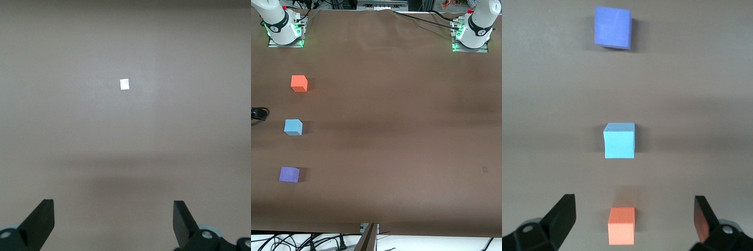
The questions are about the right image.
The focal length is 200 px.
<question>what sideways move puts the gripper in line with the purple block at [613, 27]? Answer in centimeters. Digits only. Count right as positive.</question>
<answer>-5.1</answer>
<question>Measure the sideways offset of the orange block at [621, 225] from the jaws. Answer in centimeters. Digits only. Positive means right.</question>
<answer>-5.5</answer>
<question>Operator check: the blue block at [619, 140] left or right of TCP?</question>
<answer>left</answer>
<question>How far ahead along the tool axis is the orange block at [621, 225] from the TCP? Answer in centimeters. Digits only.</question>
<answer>29.2</answer>
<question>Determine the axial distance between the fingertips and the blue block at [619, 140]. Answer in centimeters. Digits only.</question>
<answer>22.4</answer>
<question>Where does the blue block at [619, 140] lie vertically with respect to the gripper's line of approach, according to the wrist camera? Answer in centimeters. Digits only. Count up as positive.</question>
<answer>0.7</answer>
